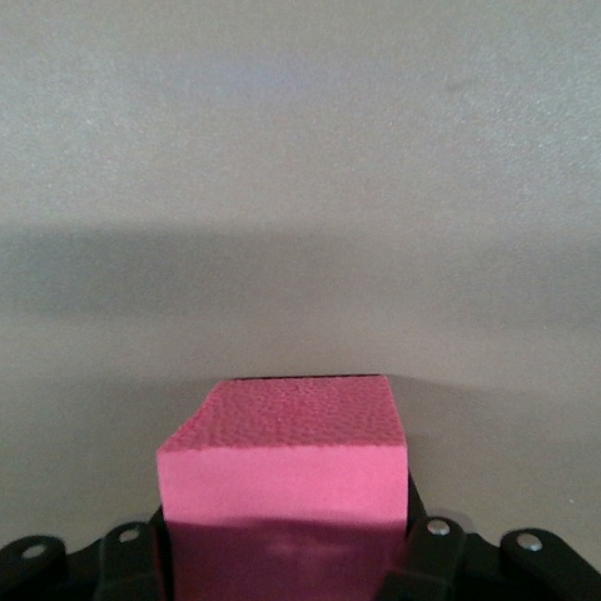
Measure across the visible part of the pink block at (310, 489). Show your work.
True size ~ 5.7 cm
Edge pixels: (161, 494), (405, 487)
Apparent size = sqrt((405 - 161)**2 + (494 - 487)**2) = 244 px
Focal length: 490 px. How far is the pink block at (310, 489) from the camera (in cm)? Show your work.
Distance = focal length * true size / apparent size = 490 * 5.7 / 244 = 11.4 cm
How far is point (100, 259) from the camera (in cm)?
17.2
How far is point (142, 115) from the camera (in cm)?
16.1
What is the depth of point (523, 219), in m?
0.161
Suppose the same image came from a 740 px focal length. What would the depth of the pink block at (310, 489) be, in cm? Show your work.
Distance = focal length * true size / apparent size = 740 * 5.7 / 244 = 17.3 cm
